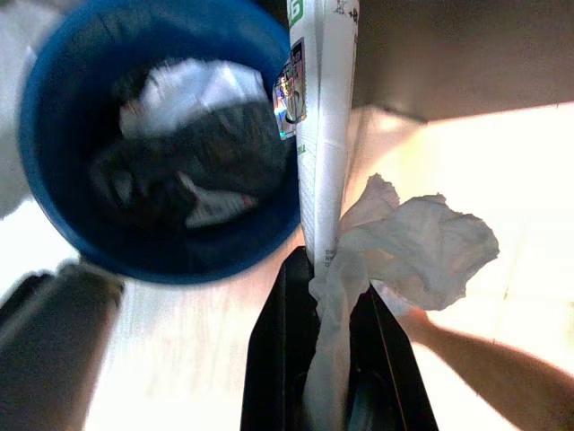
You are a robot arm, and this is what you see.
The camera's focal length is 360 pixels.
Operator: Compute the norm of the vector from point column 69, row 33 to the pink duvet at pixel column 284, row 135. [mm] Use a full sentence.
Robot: I don't see any pink duvet in this image.
Operator: Compare the depth of point column 421, row 216 and point column 168, row 169; which is closer to the camera? Use a full sentence.
Robot: Comparing how far point column 421, row 216 and point column 168, row 169 are from the camera, the nearer is point column 421, row 216.
Operator: Let me know the depth of point column 369, row 304. [mm] Use a full sentence.
Robot: The photo places point column 369, row 304 at a depth of 73 mm.
Operator: Can you see a bucket? Write 1 for yes and 0 for no.
Robot: 1
